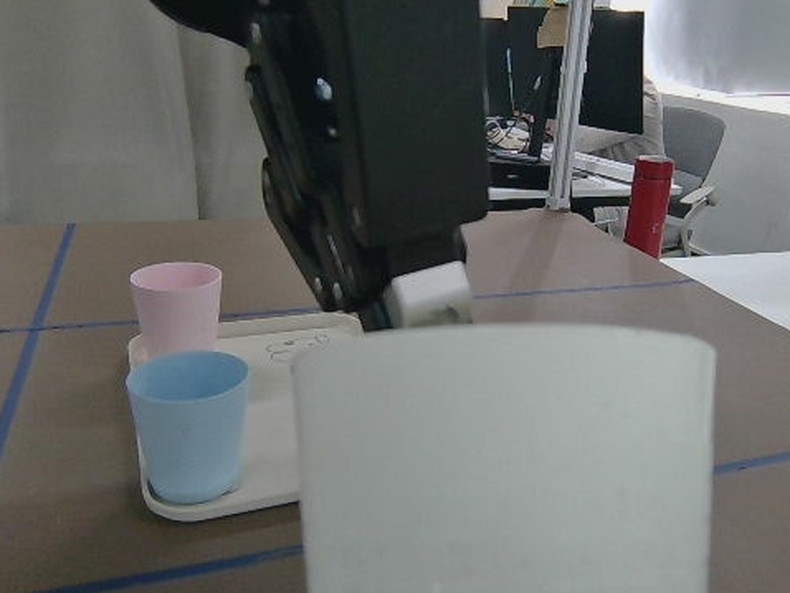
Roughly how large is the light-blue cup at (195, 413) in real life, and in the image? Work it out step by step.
Actual size ≈ 10.1 cm
Edges: (182, 352), (213, 497)
Size in the image = √((213 - 182)² + (497 - 352)²) = 148 px
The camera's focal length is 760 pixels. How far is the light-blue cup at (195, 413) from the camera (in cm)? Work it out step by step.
Depth = focal length × actual size / size in the image = 760 × 10.1 / 148 = 51.9 cm
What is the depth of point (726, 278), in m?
1.41
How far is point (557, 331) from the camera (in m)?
0.13
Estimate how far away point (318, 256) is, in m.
0.23
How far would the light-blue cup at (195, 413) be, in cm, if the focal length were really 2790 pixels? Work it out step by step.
Depth = focal length × actual size / size in the image = 2790 × 10.1 / 148 = 190.4 cm
